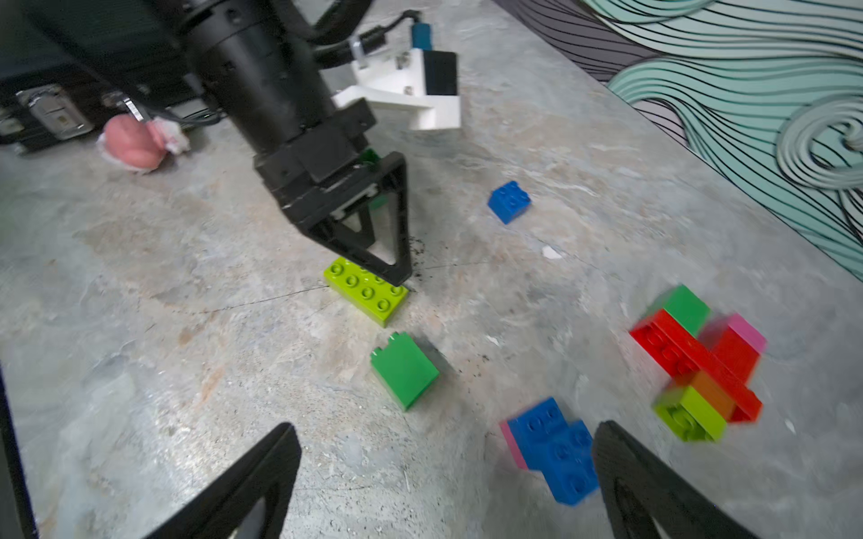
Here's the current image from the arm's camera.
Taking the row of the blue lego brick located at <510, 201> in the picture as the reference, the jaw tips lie below it.
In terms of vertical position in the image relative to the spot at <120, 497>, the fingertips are further up.
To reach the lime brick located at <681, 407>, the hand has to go right.
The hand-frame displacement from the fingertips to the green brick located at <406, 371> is 2.5 cm to the left, 6.8 cm down and 9.7 cm forward.
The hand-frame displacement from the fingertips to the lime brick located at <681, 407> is 19.2 cm to the right, 11.5 cm down and 10.9 cm forward.
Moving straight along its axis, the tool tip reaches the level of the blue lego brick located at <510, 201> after 24.8 cm.
